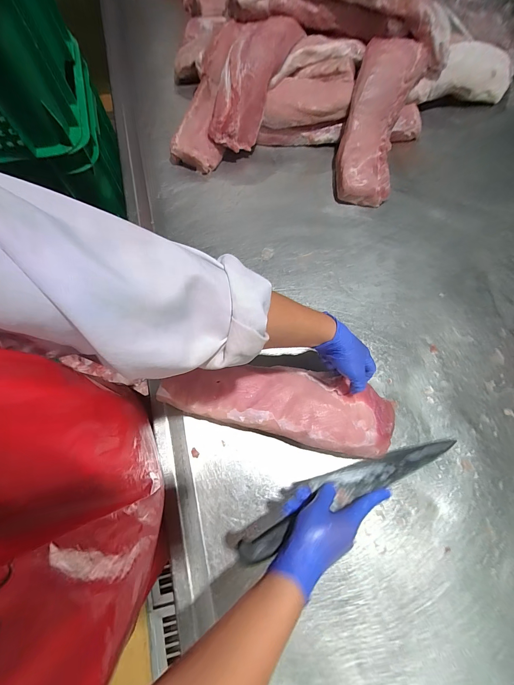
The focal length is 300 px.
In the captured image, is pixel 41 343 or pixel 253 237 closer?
pixel 41 343

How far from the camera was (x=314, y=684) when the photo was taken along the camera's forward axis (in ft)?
1.40

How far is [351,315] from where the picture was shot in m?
0.63

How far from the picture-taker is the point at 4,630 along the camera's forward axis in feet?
0.49

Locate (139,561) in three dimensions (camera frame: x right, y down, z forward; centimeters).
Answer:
(-12.1, 22.7, 30.6)

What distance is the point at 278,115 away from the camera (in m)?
0.74

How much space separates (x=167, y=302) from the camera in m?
0.26

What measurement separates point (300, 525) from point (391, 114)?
89.3cm

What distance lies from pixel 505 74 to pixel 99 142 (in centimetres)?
107.2

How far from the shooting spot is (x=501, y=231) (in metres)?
0.71

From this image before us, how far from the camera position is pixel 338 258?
2.230 ft

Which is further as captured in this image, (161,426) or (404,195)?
(404,195)

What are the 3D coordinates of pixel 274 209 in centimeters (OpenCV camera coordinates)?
(4.4, -33.0, 73.1)

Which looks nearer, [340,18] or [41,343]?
[41,343]

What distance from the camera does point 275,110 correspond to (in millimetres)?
723

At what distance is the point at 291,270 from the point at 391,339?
0.26 metres

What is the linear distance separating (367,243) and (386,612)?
0.69 meters

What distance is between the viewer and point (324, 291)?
2.142ft

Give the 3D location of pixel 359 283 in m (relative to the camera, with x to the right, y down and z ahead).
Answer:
(0.227, -0.130, 0.655)

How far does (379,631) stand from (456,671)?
116 mm

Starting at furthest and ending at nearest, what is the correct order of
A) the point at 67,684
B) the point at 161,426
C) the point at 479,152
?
the point at 479,152 > the point at 161,426 > the point at 67,684

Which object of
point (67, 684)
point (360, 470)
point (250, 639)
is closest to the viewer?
point (67, 684)

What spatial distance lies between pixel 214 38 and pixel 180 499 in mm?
1024
